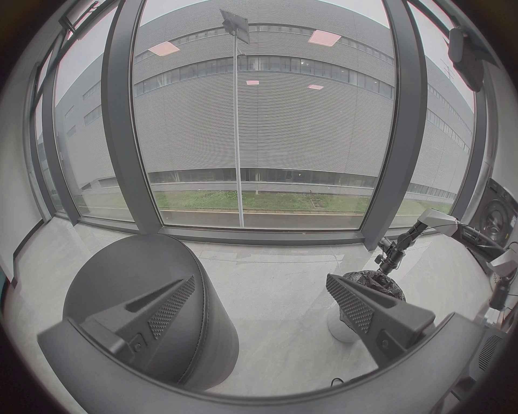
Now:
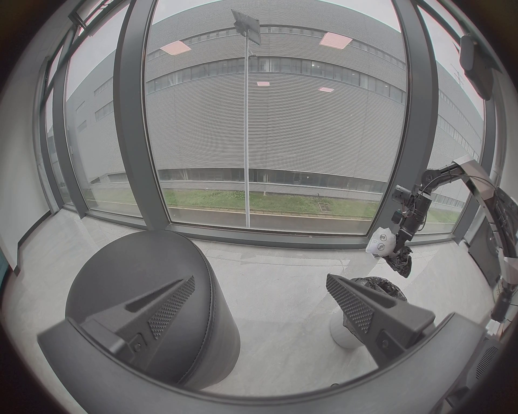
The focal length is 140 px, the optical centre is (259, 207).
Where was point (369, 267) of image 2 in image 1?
[363, 261]
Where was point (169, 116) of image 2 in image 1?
[158, 118]
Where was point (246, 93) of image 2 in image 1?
[235, 93]
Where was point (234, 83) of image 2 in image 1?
[223, 82]
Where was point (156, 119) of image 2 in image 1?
[146, 121]
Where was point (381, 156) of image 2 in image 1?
[372, 151]
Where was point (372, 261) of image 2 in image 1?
[366, 255]
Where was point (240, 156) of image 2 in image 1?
[231, 156]
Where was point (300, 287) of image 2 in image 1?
[296, 284]
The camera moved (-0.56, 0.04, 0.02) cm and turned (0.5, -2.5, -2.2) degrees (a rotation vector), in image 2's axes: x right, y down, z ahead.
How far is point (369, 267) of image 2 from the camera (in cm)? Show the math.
Match in image 1: (363, 261)
Lens distortion: too large to triangulate
Estimated depth ≈ 65.3 cm
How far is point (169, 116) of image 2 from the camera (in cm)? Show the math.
Match in image 1: (158, 118)
Lens distortion: too large to triangulate
Estimated depth ≈ 51.9 cm
